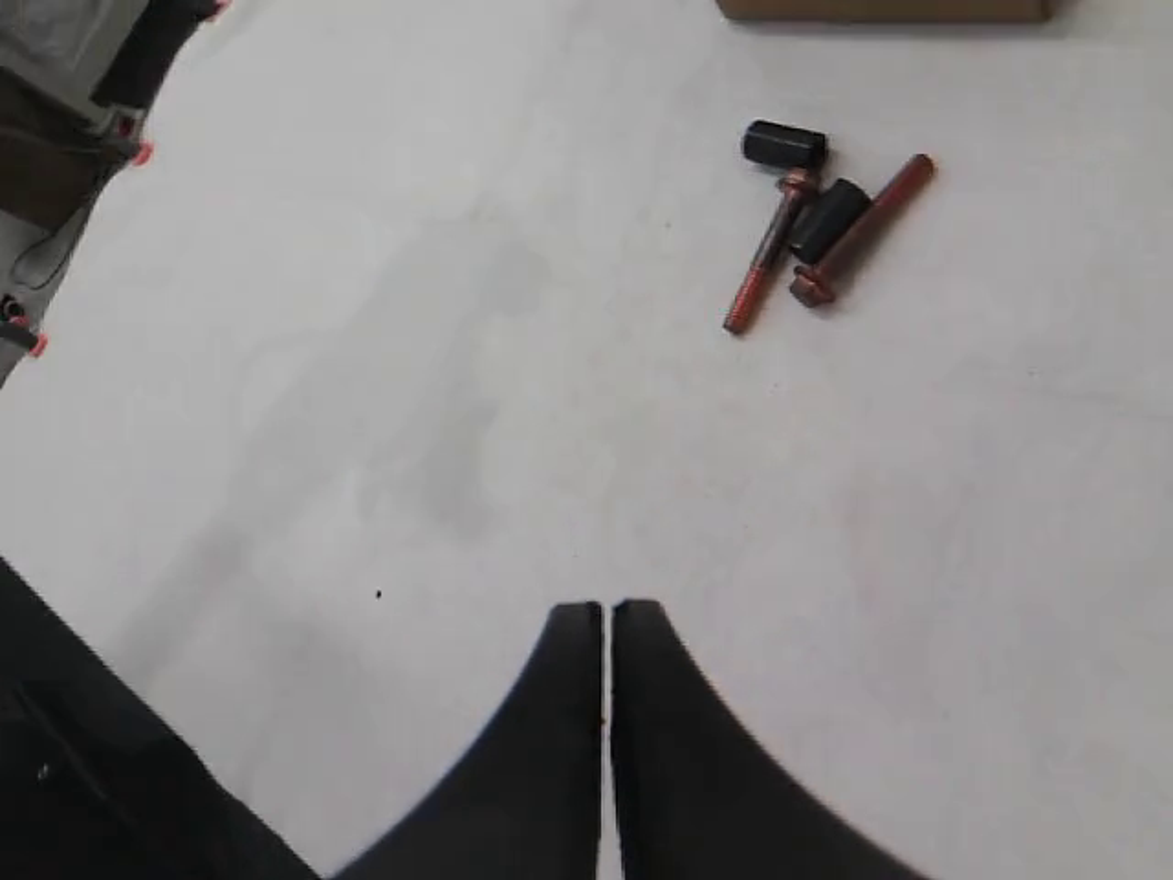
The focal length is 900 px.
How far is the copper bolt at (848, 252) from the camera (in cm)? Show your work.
Actual span ≈ 7.3 cm
Edges: (800, 299), (934, 171)
Apparent span = √((934 − 800)² + (299 − 171)²) = 185 px
Depth = focal length × actual span / apparent span = 900 × 7.3 / 185 = 35.5 cm
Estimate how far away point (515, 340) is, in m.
0.44
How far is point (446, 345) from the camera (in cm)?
46.7
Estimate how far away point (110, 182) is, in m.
0.71
